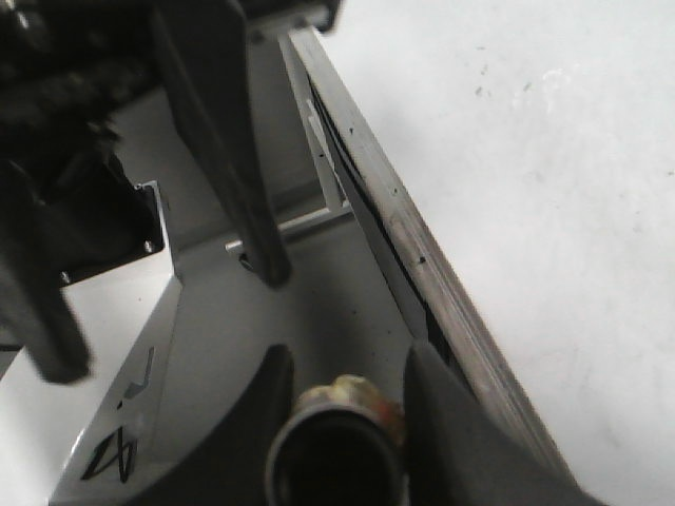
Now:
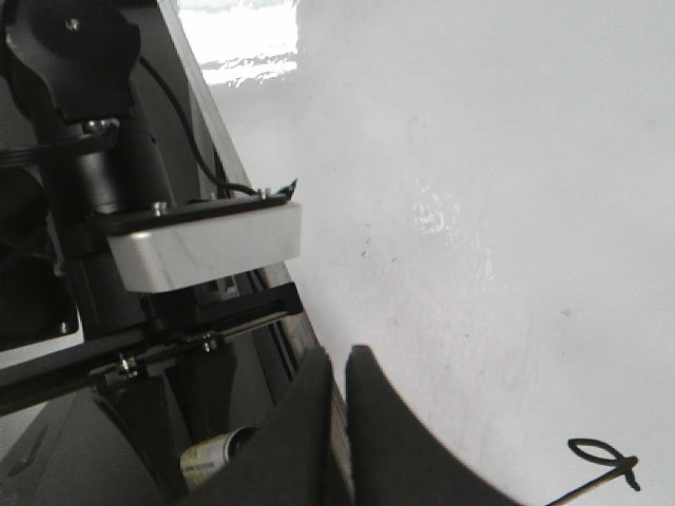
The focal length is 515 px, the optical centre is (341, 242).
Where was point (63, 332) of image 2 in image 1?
[149, 251]
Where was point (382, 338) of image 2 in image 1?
[520, 203]
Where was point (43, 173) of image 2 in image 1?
moved
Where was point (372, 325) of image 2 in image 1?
[502, 187]
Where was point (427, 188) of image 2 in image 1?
out of view
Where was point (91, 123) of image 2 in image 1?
moved
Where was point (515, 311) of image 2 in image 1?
out of view
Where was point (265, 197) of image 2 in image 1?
moved
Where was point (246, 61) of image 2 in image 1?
out of view
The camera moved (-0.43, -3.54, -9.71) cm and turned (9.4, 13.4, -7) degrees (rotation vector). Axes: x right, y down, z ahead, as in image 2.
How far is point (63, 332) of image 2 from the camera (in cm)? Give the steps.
Same point in image 1: (149, 251)
Lens distortion: small
With the camera's turn undone = (149, 251) rotated by (-9.4, -13.4, 7) degrees = (-13, 308)
Disparity in x = -13 - 63 = -76 px
Pixels from centre = -13 - 341 = -354 px
Depth = (focal length * move right - pixels from centre * move ahead) / disparity = (515 * (-0.43) - (-354) * (-9.71)) / (-76) = (-221.45 - 3437.34) / (-76) = -3658.79 / (-76) = 48.1 cm
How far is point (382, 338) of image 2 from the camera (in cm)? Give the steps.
Same point in image 1: (520, 203)
Lens distortion: small
With the camera's turn undone = (520, 203) rotated by (-9.4, -13.4, 7) degrees = (392, 302)
Disparity in y = 302 - 338 = -36 px
Pixels from centre = 302 - 242 = 60 px
Depth = (focal length * move down - pixels from centre * move ahead) / disparity = (515 * (-3.54) - 60 * (-9.71)) / (-36) = (-1823.1 - (-582.6)) / (-36) = -1240.5 / (-36) = 34.5 cm
